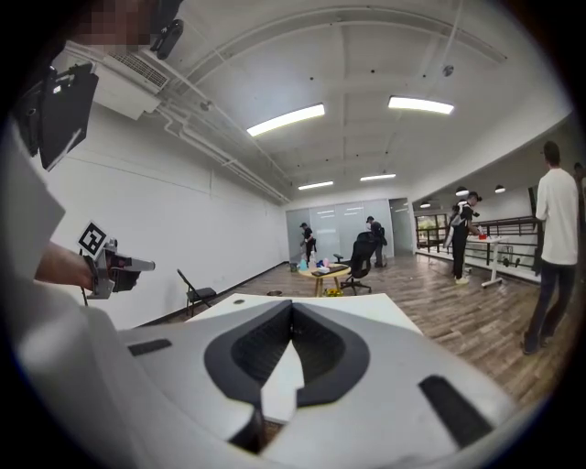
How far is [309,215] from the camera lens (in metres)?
5.75

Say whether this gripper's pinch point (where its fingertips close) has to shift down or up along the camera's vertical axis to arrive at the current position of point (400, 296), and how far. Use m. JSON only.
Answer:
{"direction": "down", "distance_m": 0.974}

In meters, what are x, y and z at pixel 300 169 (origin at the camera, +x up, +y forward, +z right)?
(2.336, 4.865, 0.318)

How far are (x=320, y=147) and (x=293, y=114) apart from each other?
8.312 feet

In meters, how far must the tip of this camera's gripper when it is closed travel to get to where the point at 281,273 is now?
4.38

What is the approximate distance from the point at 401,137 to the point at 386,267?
389.3 centimetres

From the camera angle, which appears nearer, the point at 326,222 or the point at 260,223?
the point at 260,223

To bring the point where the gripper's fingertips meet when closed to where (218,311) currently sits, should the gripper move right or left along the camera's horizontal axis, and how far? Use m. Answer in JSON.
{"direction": "left", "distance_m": 0.361}

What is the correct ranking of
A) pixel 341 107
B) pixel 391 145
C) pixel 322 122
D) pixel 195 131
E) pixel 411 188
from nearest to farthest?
1. pixel 195 131
2. pixel 341 107
3. pixel 322 122
4. pixel 391 145
5. pixel 411 188

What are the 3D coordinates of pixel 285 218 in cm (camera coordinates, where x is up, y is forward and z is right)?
(62.5, 608.5, -31.4)

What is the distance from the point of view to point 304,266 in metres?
1.56

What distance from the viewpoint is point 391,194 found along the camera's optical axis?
4.72 metres

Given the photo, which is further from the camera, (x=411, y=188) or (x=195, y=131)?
(x=411, y=188)

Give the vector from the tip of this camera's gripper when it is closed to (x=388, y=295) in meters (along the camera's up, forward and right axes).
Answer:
(-0.996, 1.793, 1.612)

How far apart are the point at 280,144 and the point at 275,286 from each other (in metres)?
3.76

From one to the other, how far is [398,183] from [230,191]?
611.8 centimetres

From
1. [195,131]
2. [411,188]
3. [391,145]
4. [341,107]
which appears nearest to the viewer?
[195,131]

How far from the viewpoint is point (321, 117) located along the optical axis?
8.405ft

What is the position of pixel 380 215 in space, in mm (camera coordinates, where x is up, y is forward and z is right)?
(665, 4891, 3494)

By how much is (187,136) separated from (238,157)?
1785 mm

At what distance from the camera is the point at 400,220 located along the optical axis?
15.238ft

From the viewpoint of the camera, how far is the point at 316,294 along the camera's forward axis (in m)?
1.69

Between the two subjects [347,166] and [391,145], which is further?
[347,166]

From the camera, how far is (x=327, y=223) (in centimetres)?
551.6

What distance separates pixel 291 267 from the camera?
14.576 ft

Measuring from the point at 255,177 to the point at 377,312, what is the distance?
3.60m

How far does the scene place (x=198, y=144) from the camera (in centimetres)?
178.9
